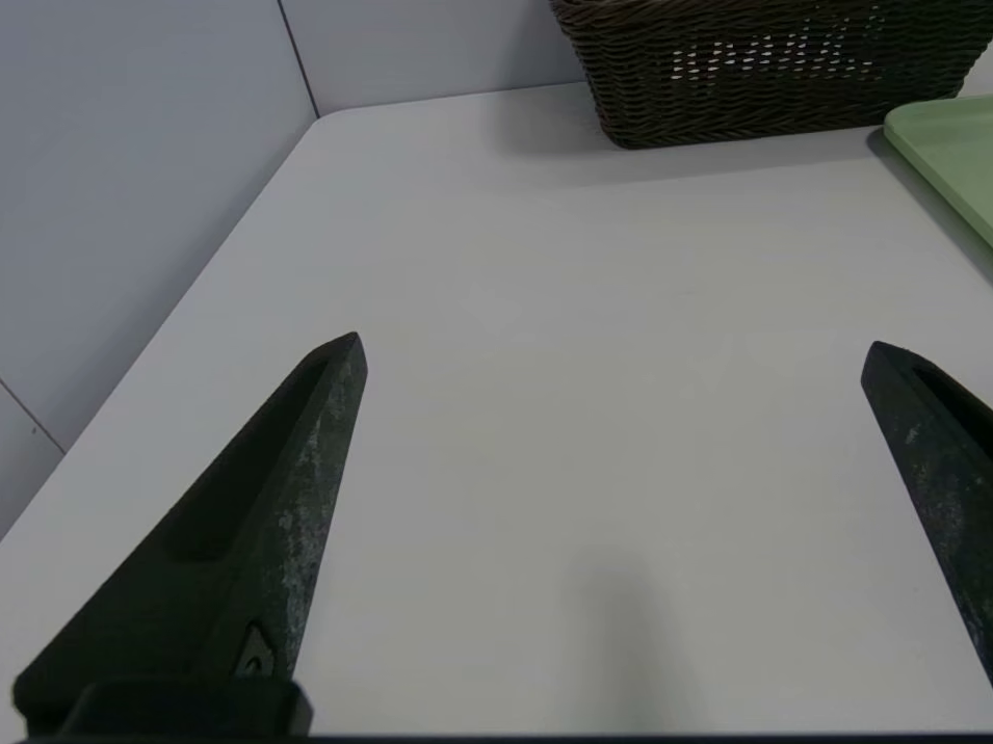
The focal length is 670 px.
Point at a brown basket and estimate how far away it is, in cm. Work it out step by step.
Pixel: (780, 95)
Endpoints: (585, 74), (966, 74)
Span in the image = 966 - 585 = 381 px
Actual span ≈ 24.3 cm
Depth = focal length × actual span / span in the image = 670 × 24.3 / 381 = 42.7 cm
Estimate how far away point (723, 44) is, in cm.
39.3
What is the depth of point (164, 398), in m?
0.308
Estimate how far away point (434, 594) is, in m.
0.214
